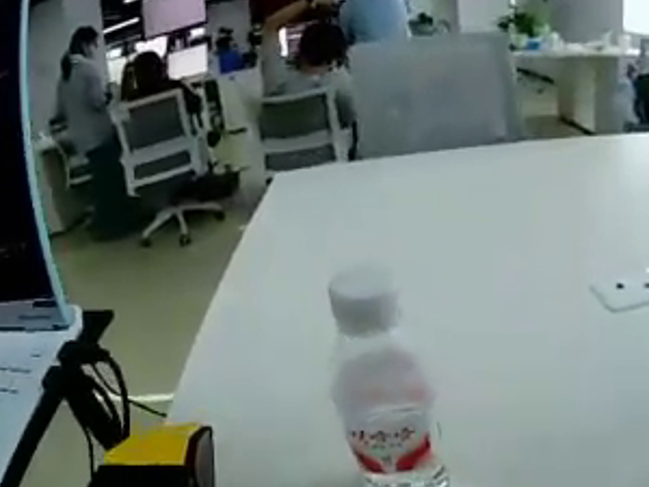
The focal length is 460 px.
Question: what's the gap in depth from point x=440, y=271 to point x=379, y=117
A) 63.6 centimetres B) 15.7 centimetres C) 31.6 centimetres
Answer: A

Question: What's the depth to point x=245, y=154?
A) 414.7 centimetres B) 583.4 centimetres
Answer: A

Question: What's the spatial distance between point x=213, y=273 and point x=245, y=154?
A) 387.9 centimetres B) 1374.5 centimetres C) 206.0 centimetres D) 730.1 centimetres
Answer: C

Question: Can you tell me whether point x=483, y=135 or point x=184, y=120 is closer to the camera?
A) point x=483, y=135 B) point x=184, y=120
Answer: A

